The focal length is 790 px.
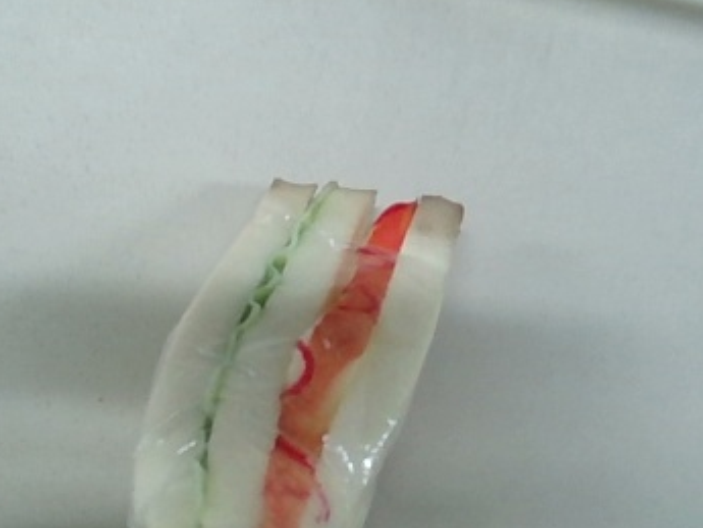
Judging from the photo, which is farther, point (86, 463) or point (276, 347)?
point (86, 463)

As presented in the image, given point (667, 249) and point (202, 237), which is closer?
point (202, 237)

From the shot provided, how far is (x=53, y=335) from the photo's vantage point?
213mm

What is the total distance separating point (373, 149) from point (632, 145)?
3.07 inches

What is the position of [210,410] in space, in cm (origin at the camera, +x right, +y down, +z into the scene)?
(-2.7, 2.8, 14.8)

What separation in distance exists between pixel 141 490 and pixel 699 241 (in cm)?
18.7

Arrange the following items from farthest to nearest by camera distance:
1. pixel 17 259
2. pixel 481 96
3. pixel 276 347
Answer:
pixel 481 96 > pixel 17 259 > pixel 276 347

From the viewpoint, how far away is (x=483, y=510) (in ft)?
0.804

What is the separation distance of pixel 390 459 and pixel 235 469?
0.339ft

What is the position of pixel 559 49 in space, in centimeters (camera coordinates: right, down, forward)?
(5.9, -6.0, 23.3)

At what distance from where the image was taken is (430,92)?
22.7 cm

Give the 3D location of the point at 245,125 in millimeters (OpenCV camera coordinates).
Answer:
(-29, -38, 218)

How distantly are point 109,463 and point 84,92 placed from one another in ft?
0.339

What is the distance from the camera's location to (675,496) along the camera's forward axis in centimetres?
25.8

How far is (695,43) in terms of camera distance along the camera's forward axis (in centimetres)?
24.1

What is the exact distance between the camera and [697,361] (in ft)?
0.833

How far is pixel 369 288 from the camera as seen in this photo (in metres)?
0.177

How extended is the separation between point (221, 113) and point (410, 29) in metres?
0.057

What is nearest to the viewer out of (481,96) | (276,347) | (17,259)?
(276,347)

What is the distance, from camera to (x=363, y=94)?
22.3 centimetres

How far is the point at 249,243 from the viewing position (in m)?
0.186
